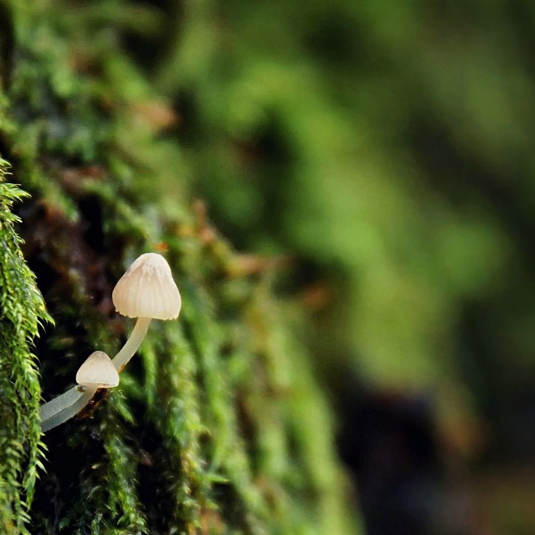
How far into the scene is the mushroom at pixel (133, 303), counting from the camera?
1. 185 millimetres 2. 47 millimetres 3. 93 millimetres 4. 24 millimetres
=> 3
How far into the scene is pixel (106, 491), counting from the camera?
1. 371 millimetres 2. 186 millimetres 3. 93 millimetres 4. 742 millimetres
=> 3
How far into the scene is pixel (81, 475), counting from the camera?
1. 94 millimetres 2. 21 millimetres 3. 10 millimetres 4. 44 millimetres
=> 1
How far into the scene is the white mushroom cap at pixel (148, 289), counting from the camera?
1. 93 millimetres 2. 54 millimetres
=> 1
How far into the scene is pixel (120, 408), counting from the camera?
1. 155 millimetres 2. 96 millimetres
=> 2
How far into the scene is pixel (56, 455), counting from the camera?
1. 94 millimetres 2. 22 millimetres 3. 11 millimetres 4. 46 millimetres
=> 1
